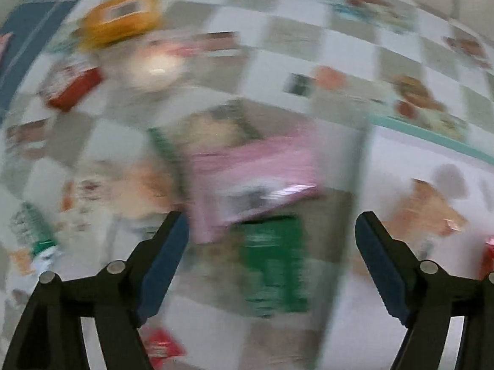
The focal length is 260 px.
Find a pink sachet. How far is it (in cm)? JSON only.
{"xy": [237, 185], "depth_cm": 16.5}
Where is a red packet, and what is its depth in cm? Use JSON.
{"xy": [161, 347], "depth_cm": 14.7}
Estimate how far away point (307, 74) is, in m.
0.258
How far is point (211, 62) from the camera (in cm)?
25.7
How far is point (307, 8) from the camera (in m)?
0.298
